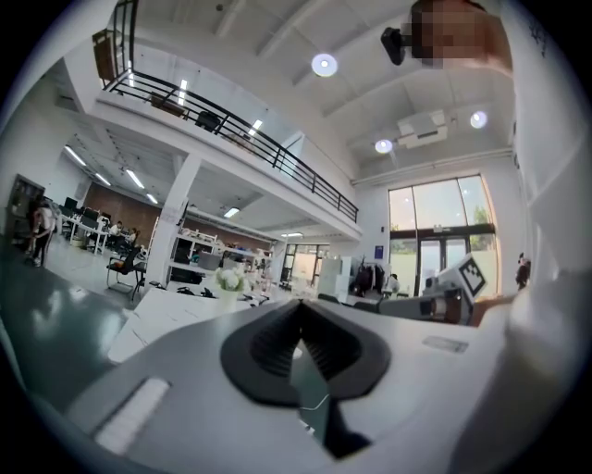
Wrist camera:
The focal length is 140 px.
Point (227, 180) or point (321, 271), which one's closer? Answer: point (227, 180)
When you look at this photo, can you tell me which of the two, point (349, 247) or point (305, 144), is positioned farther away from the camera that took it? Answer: point (349, 247)
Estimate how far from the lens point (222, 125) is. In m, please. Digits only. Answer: 2.10
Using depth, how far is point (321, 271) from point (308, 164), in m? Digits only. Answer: 4.00
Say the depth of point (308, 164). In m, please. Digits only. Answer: 3.93
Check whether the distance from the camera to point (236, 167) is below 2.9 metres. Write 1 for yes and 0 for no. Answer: 1
